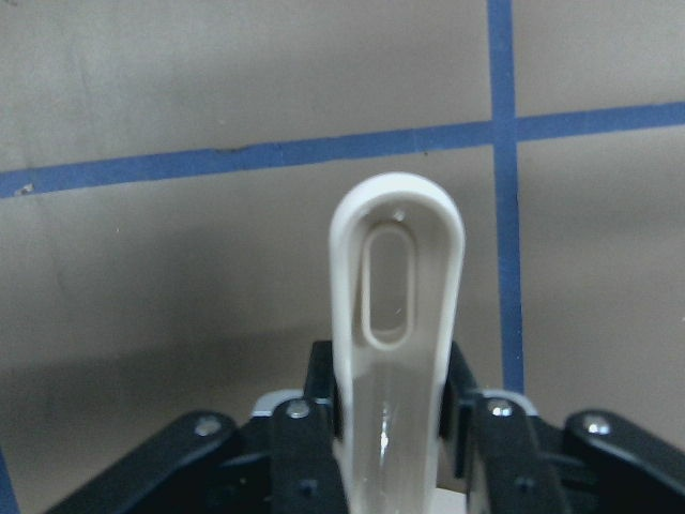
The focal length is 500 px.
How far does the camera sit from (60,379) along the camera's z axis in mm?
210

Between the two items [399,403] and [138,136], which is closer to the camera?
[399,403]

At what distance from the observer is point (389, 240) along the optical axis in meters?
0.205

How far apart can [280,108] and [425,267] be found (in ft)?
0.317

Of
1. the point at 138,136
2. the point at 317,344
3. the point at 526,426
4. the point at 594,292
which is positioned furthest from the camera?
the point at 594,292

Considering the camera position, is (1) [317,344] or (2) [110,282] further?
(2) [110,282]

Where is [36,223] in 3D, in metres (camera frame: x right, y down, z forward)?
(-0.125, -0.013, 0.200)

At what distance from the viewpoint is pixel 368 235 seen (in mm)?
136

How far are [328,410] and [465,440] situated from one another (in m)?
0.034

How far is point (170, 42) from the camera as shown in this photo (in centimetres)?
19.2

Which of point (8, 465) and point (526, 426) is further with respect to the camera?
point (8, 465)

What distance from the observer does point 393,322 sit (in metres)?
0.214

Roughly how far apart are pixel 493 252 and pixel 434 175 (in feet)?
0.139

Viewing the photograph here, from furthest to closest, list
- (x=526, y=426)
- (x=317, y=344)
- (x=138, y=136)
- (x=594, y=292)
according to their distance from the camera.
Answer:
(x=594, y=292) > (x=138, y=136) > (x=317, y=344) > (x=526, y=426)

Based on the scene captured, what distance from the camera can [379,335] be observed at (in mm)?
151

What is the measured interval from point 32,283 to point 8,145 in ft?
0.183

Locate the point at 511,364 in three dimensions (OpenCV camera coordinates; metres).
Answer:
(0.073, 0.049, 0.221)

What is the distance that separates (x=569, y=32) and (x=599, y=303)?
115mm

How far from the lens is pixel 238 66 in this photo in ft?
0.638

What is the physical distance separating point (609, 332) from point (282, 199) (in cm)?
15.6

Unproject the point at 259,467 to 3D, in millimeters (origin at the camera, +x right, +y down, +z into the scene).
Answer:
(-18, 44, 104)

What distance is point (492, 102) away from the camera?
7.94 inches

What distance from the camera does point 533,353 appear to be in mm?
221
